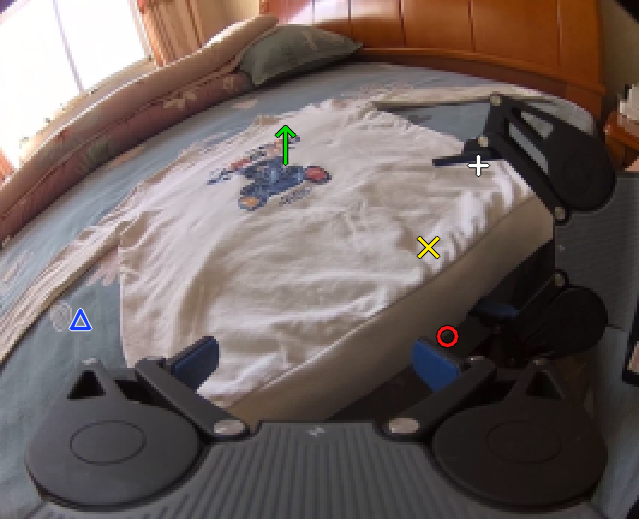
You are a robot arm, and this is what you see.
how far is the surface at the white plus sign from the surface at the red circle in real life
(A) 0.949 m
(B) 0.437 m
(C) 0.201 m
(C)
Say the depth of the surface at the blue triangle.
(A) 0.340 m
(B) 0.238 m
(B)
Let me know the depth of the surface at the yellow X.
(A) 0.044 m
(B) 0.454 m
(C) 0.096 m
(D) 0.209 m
(D)
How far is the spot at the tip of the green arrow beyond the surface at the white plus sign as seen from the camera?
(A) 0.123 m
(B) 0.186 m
(B)
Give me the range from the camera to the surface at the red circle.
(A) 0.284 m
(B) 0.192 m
(B)
